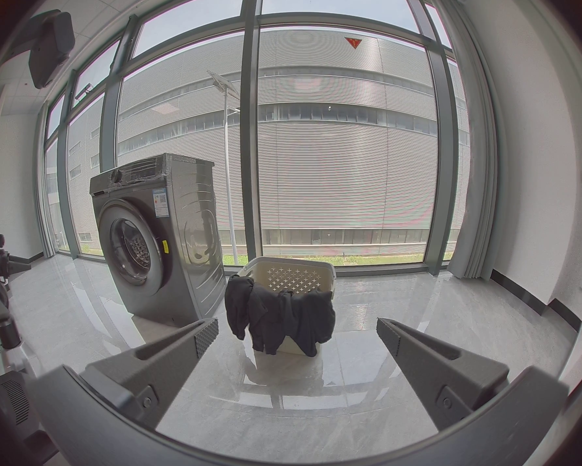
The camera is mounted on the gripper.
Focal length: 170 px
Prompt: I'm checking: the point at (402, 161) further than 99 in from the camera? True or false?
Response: false

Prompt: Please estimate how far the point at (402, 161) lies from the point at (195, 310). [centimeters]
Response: 159.7 cm

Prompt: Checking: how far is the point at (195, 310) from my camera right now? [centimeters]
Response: 68.3 cm

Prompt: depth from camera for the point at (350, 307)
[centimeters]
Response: 92.7 cm

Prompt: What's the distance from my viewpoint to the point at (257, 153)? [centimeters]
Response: 109.5 cm

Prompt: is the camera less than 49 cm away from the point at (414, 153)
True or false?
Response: false

